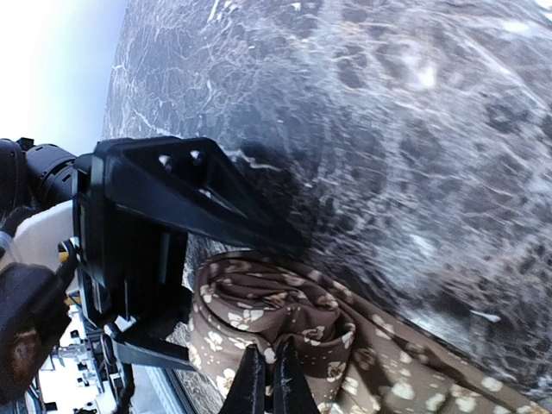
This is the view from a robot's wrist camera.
Input: I want to know how far the surface at 82,363 is from the camera.
Output: 254.3 centimetres
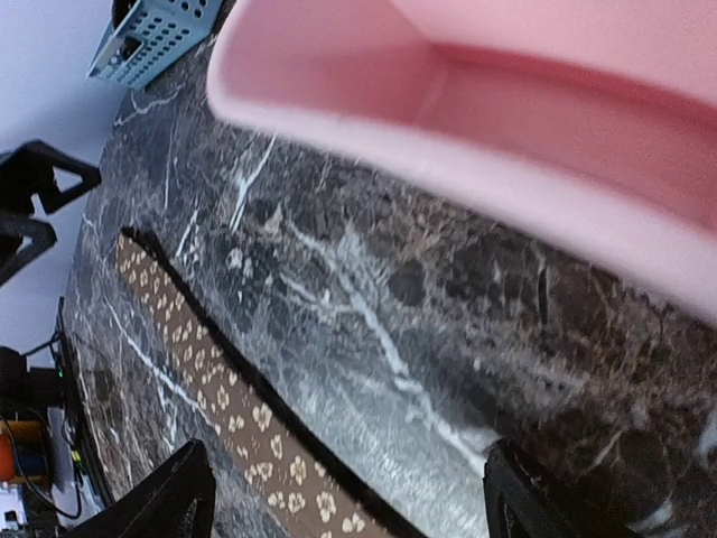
Input: I want to know how far the surface at 388,57 is from the camera.
Output: 11.6 centimetres
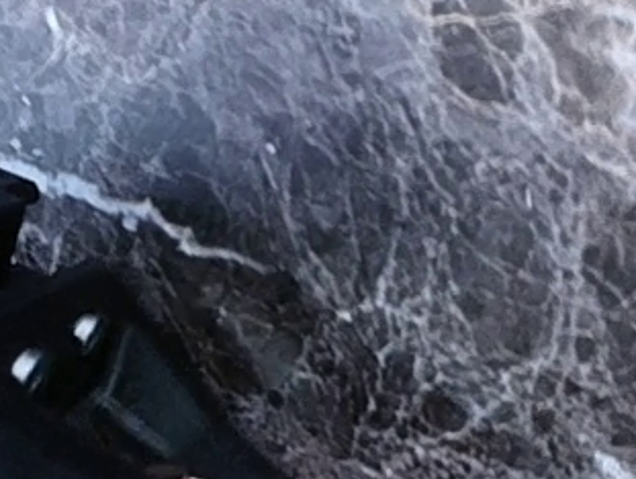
Input: I want to know how far the surface at 555,224 is from the camera.
Output: 9.9 centimetres
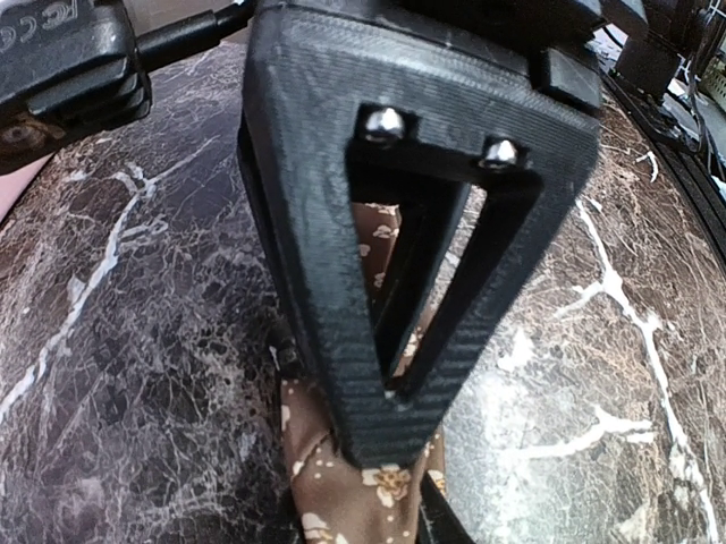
Input: I want to know how far the surface at 108,263 is from the camera.
Output: 13.2 centimetres
